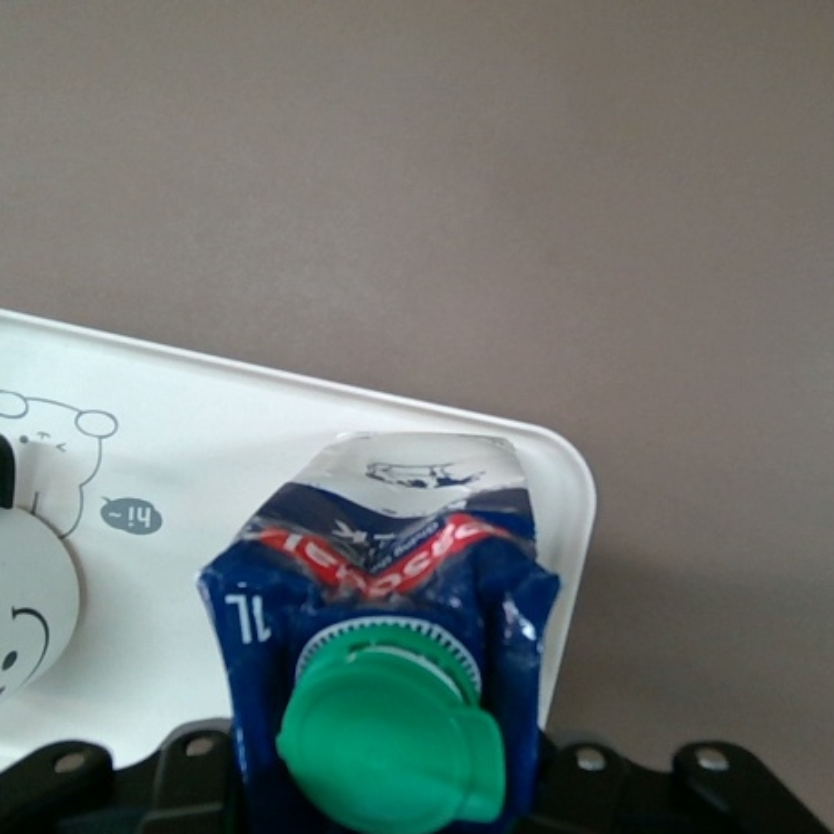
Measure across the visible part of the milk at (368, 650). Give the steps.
Real size ≈ 4.9 cm
Opposite edges: (220, 650), (543, 650)
Apparent size = 543 - 220 = 323 px
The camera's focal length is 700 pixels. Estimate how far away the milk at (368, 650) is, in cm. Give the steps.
Depth = focal length · real size / apparent size = 700 · 4.9 / 323 = 10.6 cm
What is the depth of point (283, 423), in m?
0.317
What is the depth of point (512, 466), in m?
0.297
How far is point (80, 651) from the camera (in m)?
0.322
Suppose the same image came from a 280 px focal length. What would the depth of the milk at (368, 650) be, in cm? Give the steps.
Depth = focal length · real size / apparent size = 280 · 4.9 / 323 = 4.2 cm
